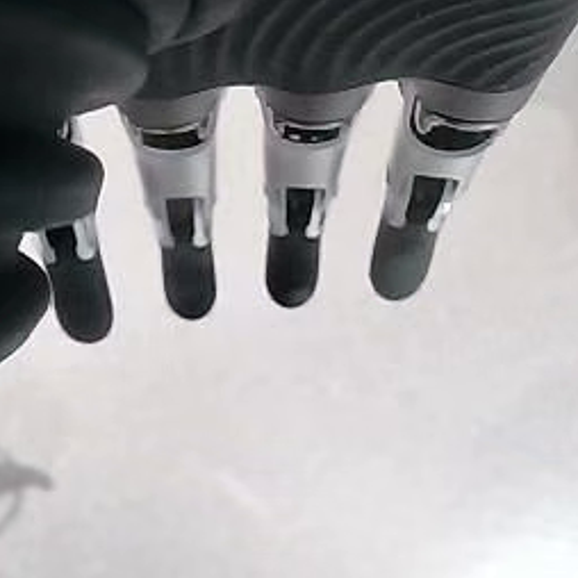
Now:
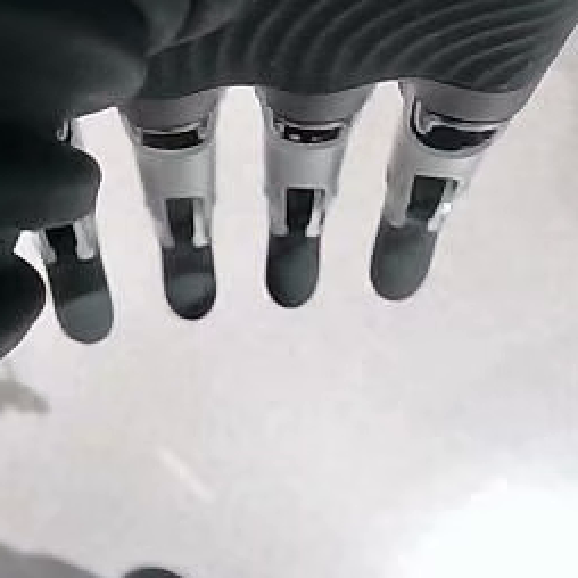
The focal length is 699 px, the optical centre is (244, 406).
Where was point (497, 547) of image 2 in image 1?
[554, 570]
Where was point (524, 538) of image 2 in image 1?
out of view
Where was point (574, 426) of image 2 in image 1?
out of view
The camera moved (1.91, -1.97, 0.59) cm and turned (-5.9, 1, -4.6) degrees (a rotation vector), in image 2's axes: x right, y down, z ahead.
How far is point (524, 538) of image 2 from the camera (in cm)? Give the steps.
Same point in image 1: out of view, so can't triangulate
Depth ~ 47.3 cm
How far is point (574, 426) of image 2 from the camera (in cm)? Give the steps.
Same point in image 1: out of view, so can't triangulate
Depth ~ 48.0 cm
